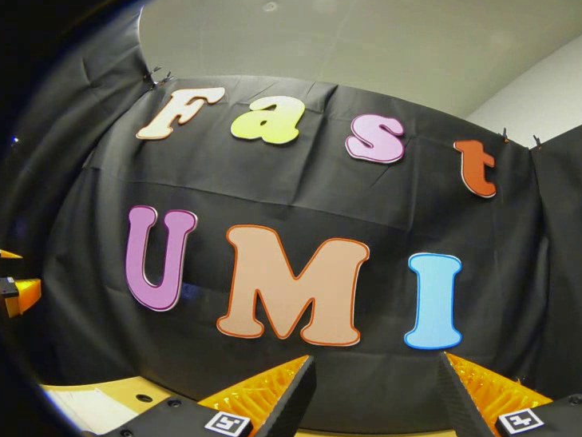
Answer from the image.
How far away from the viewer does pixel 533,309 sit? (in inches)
20.7 in
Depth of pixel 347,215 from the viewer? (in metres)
0.656 m
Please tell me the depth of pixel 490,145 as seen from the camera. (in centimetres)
83.5 cm
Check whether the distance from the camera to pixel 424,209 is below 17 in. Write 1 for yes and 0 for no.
0
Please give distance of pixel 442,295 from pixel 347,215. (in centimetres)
36.0 cm
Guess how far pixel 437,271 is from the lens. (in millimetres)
590 mm
